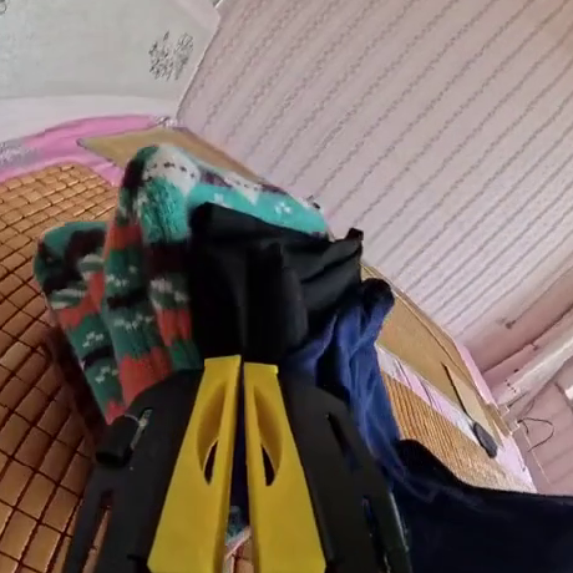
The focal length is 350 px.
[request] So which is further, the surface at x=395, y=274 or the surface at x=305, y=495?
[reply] The surface at x=395, y=274.
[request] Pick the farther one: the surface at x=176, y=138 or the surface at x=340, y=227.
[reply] The surface at x=340, y=227.
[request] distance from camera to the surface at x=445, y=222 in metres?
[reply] 2.19 m.
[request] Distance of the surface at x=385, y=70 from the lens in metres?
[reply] 1.82 m.
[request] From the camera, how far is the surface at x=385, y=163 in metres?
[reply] 2.05 m.
